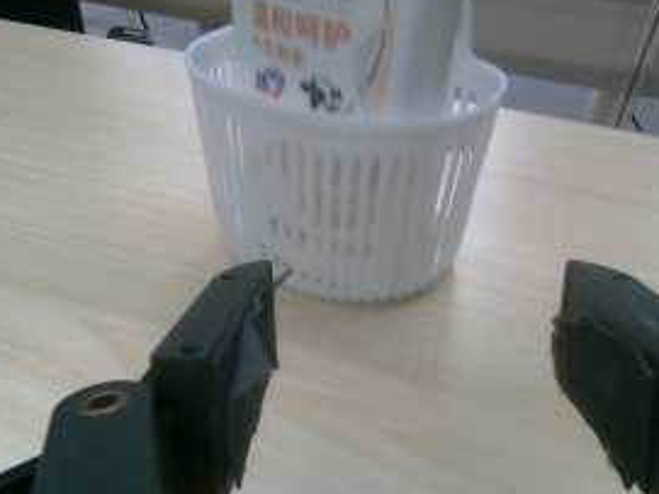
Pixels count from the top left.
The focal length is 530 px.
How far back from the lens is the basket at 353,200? 0.230m
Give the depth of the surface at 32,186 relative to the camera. 0.325m
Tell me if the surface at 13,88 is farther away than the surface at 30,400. yep
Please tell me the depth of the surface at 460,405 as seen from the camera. 0.209m
